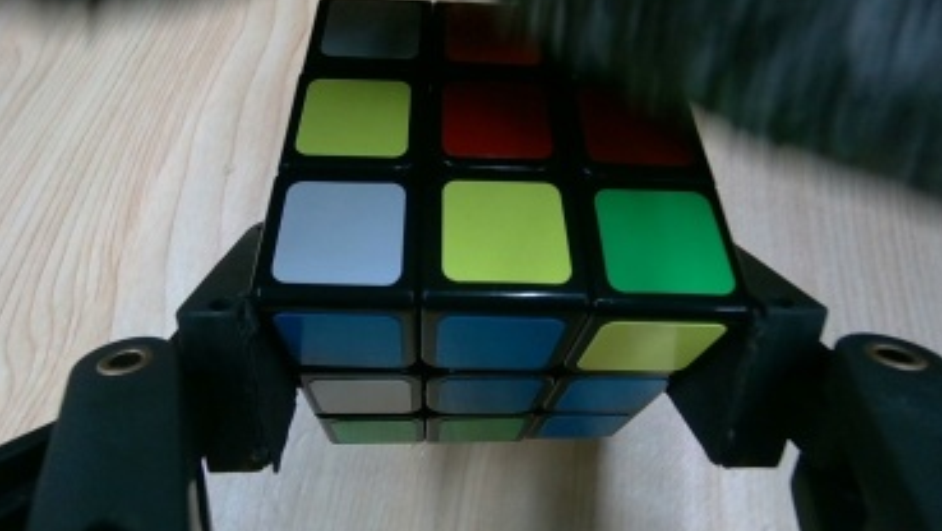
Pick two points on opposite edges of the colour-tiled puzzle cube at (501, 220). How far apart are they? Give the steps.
True size: about 6.4 cm
Endpoints: (266, 220), (723, 220)
Apparent size = 723 - 266 = 457 px
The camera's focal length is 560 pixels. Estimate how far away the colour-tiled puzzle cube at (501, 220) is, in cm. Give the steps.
Distance from the camera = focal length * true size / apparent size = 560 * 6.4 / 457 = 7.8 cm
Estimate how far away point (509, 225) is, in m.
0.077
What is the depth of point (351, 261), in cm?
7.4
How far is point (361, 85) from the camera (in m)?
0.090
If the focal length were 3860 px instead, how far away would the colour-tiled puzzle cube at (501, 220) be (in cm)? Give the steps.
Distance from the camera = focal length * true size / apparent size = 3860 * 6.4 / 457 = 54.1 cm
